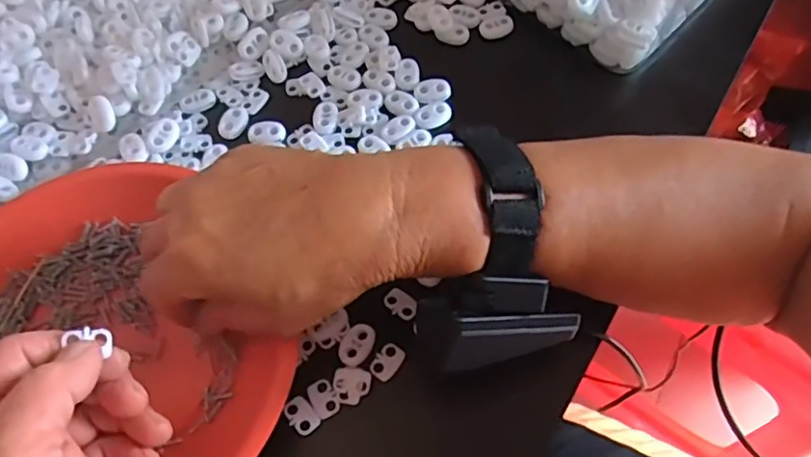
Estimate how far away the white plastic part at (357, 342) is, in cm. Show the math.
Endpoints: (366, 324), (346, 365)
Physical size ~ 2.3 cm
Size in the image = sqrt((366 - 346)**2 + (365 - 324)**2) = 46 px
Focal length ~ 610 px
Depth = focal length * physical size / size in the image = 610 * 2.3 / 46 = 30.5 cm
